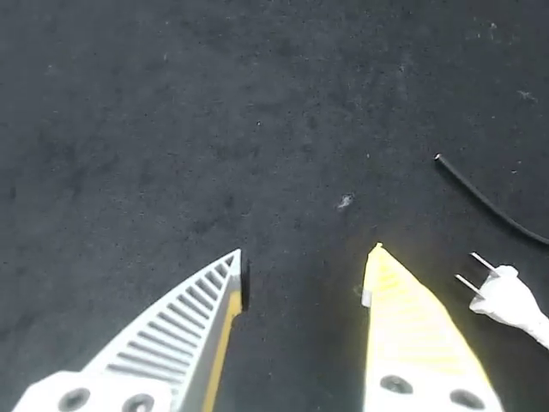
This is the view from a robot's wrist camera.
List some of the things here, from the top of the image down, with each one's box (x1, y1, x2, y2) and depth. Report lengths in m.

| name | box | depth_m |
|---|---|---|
| black cable | [434, 154, 549, 246] | 0.191 |
| white power plug | [455, 253, 549, 349] | 0.165 |

